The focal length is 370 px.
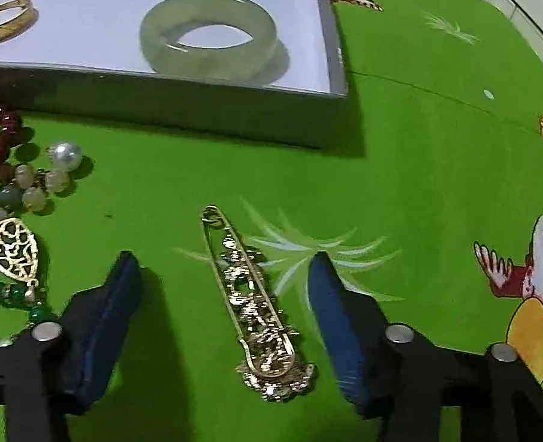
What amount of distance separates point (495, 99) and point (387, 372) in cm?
24.3

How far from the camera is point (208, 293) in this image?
0.418 ft

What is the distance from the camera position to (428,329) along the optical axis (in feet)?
0.43

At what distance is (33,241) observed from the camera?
0.384 feet

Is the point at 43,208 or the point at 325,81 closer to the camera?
the point at 43,208

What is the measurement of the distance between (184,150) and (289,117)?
49mm

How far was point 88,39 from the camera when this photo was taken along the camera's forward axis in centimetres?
18.8

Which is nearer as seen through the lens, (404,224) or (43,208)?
(43,208)

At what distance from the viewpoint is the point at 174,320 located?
0.394 feet

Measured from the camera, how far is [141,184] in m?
0.14

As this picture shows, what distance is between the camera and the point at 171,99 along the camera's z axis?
0.15m

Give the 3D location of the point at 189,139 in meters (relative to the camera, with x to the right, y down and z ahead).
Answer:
(-0.037, -0.037, 0.161)

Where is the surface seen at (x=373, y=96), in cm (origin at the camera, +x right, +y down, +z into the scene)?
(6.1, -6.9, 20.0)

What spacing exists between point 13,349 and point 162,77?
0.380 ft

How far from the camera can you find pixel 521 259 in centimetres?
15.8

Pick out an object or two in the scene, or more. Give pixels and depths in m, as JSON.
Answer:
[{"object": "long gold pin brooch", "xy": [255, 302], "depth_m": 0.128}]

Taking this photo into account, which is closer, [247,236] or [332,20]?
[247,236]

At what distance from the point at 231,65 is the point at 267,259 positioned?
0.10m
